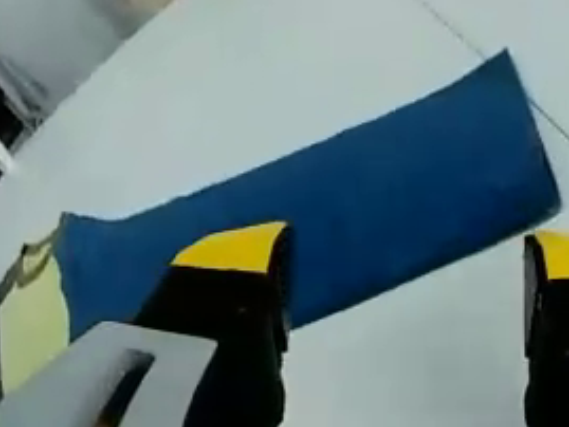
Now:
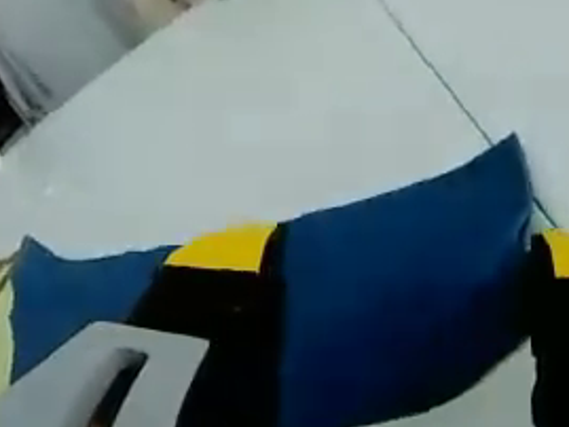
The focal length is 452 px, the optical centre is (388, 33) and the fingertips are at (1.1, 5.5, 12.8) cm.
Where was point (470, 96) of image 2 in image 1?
[463, 25]
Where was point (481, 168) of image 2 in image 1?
[480, 79]
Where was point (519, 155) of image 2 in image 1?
[512, 67]
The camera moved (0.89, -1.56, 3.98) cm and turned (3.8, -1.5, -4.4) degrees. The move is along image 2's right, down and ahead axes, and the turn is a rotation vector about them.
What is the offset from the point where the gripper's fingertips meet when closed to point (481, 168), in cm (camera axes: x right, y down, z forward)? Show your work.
In image 1: (480, 79)
Lens distortion: too large to triangulate
Estimated depth ≈ 16.6 cm
Right of the camera ≈ 3.6 cm
Down from the camera ≈ 5.2 cm
Offset = (right, down, depth) - fingertips = (3.6, 5.2, 16.6) - (1.1, 5.5, 12.8) = (2.5, -0.3, 3.8) cm
Between the fingers? no
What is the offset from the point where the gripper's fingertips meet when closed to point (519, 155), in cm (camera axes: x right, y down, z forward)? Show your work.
In image 1: (512, 67)
Lens distortion: too large to triangulate
Estimated depth ≈ 16.1 cm
Right of the camera ≈ 4.9 cm
Down from the camera ≈ 4.6 cm
Offset = (right, down, depth) - fingertips = (4.9, 4.6, 16.1) - (1.1, 5.5, 12.8) = (3.8, -0.9, 3.3) cm
Between the fingers? no
